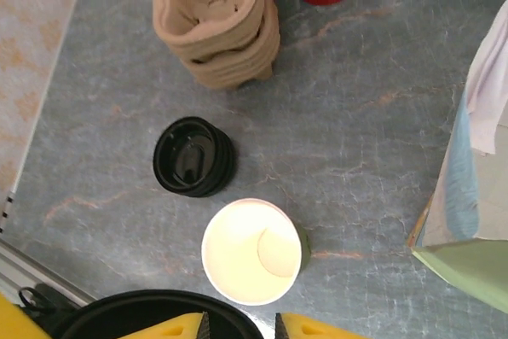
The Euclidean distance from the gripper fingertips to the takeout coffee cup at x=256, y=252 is 29 centimeters.
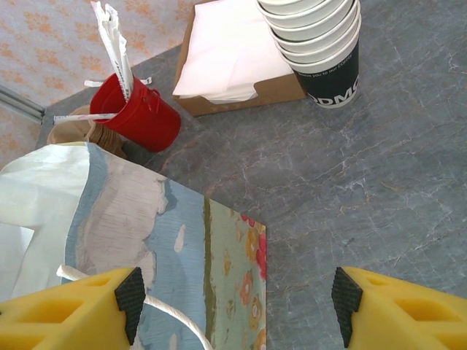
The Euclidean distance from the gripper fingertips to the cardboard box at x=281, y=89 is 35 centimeters.
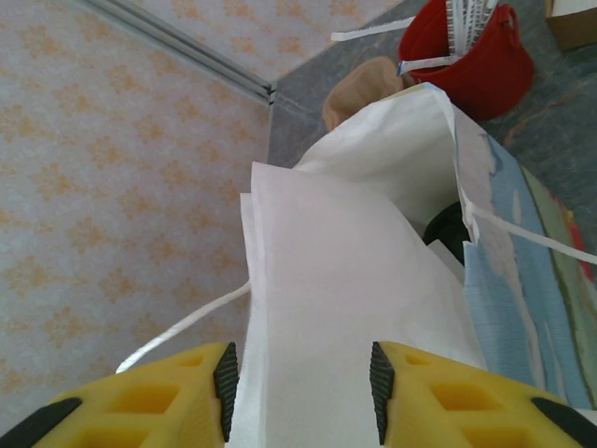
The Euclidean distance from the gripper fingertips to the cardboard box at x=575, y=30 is 42 centimeters.
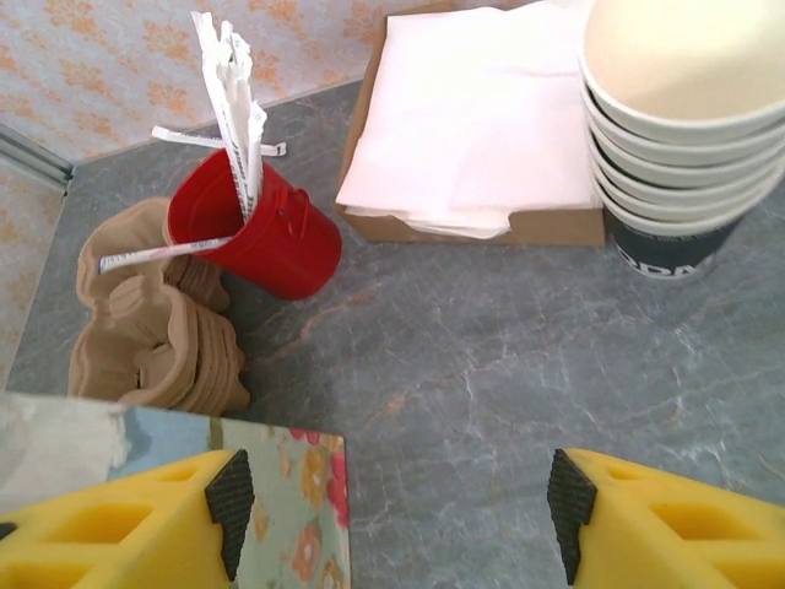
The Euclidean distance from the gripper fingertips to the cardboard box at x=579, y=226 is 28 centimeters.
